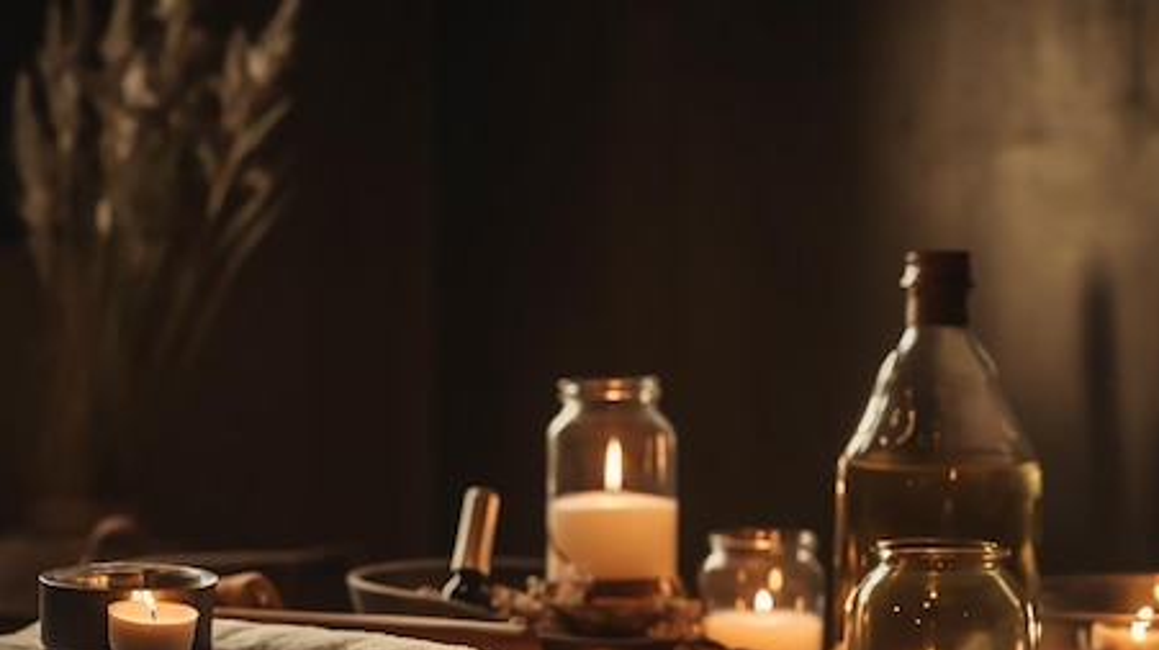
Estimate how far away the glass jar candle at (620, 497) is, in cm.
185.5
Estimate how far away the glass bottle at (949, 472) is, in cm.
171.2
